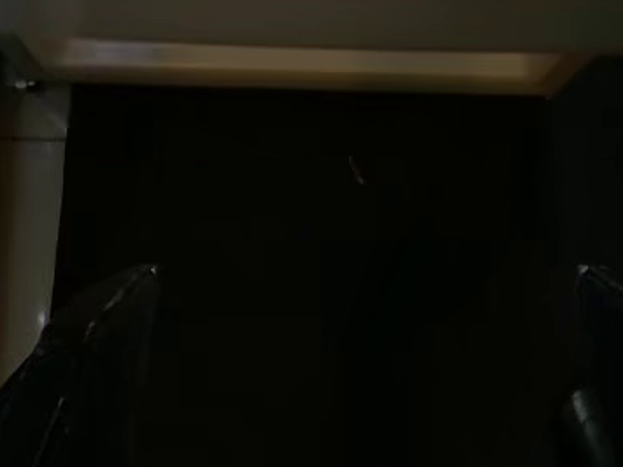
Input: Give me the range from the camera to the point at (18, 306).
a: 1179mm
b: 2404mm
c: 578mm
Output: c: 578mm
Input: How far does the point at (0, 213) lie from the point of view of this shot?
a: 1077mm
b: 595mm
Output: b: 595mm
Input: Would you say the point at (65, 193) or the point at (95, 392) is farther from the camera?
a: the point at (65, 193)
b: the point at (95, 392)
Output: a: the point at (65, 193)
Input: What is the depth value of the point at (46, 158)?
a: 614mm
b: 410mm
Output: a: 614mm
